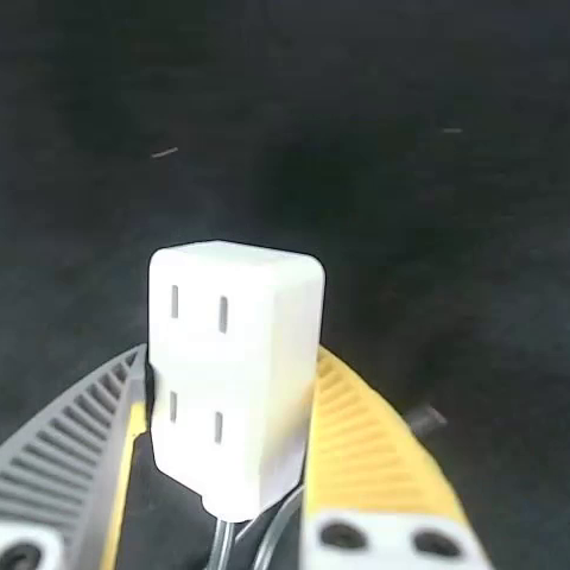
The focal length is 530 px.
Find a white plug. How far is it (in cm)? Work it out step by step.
Location: (234, 308)
Endpoints: (236, 245), (236, 521)
Apparent size = 521 − 245 = 276 px
Physical size ≈ 6.1 cm
Distance = focal length × physical size / apparent size = 530 × 6.1 / 276 = 11.7 cm
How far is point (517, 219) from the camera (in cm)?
14.1
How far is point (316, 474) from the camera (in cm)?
9.4
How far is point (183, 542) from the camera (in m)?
0.178
